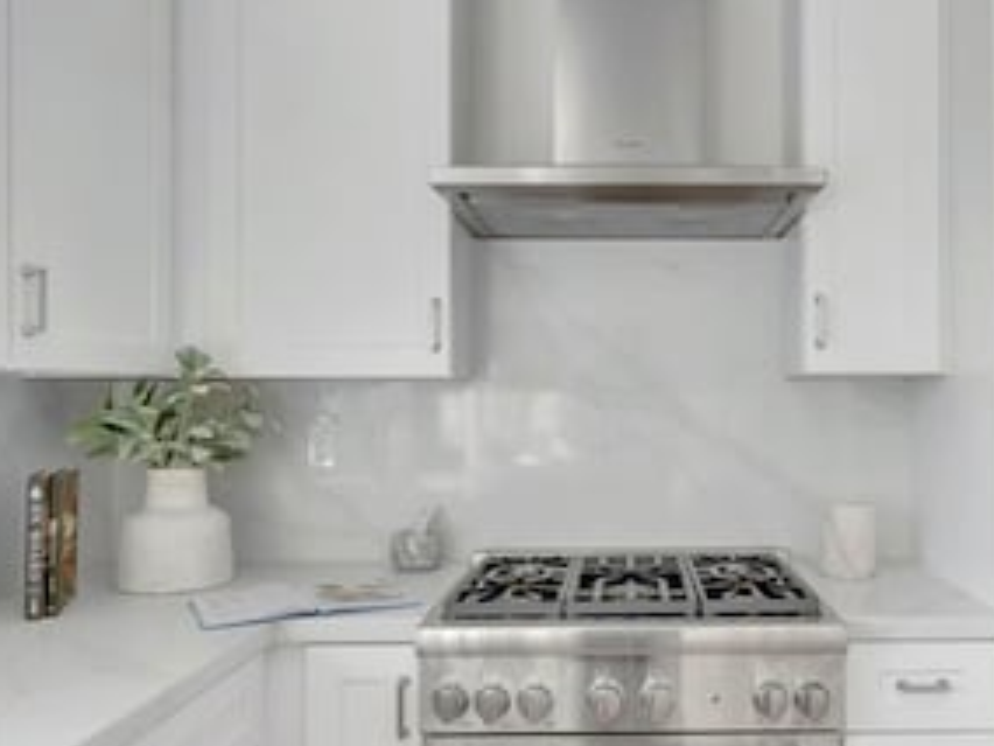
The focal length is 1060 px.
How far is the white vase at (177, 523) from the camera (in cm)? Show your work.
Edge pixels: (177, 467), (177, 593)
Actual size ≈ 26.8 cm
Size in pixels = 593 − 467 = 126 px
Depth = focal length × actual size ÷ size in pixels = 1060 × 26.8 ÷ 126 = 225.5 cm
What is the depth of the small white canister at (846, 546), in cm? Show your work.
Edge pixels: (849, 502), (849, 580)
Actual size ≈ 18.0 cm
Size in pixels = 580 − 502 = 78 px
Depth = focal length × actual size ÷ size in pixels = 1060 × 18.0 ÷ 78 = 244.6 cm
